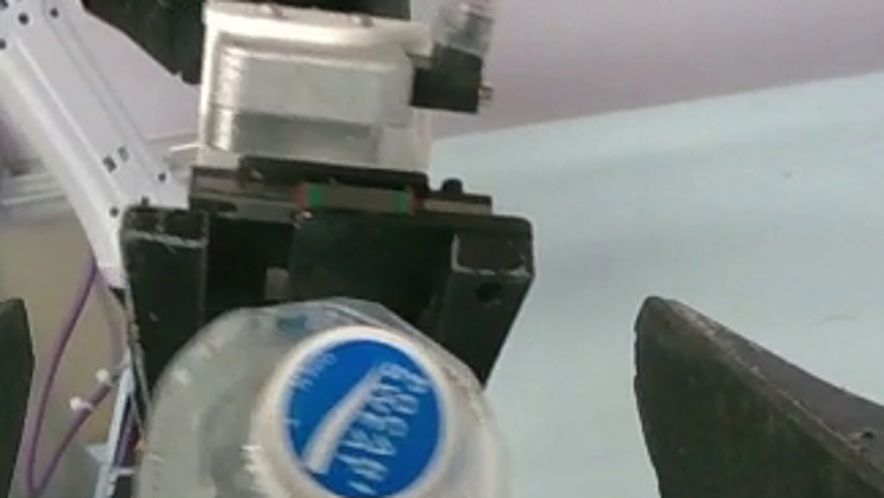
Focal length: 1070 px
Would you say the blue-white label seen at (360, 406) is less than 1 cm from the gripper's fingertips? no
